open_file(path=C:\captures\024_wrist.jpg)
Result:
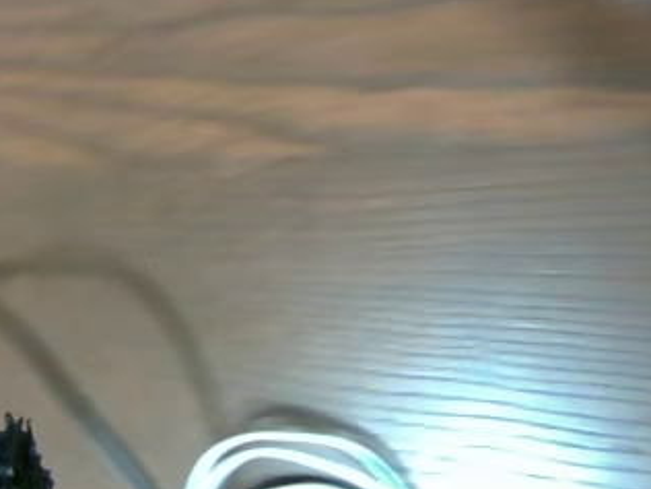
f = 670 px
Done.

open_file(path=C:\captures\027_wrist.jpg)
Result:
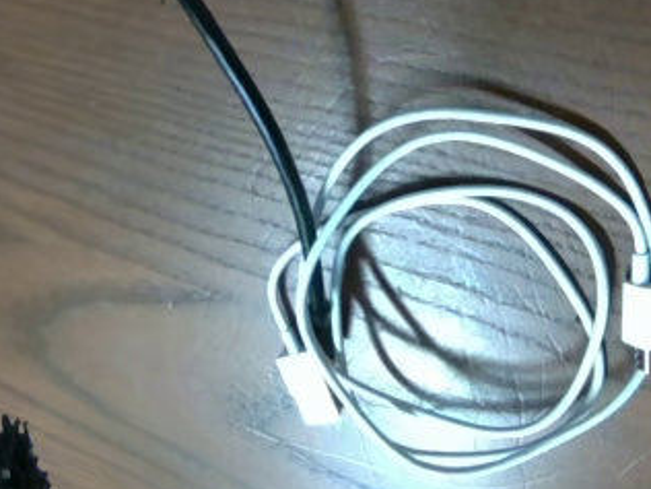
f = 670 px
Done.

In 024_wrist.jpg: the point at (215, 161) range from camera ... 257 mm
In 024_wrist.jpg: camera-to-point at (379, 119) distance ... 224 mm
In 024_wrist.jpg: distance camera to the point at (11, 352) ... 322 mm
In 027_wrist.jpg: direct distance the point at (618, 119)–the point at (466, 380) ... 89 mm
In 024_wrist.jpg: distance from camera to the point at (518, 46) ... 200 mm
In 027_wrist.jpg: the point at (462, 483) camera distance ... 218 mm
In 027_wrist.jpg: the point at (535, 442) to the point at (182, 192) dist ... 133 mm
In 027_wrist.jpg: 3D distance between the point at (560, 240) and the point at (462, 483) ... 91 mm
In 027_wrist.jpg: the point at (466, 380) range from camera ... 203 mm
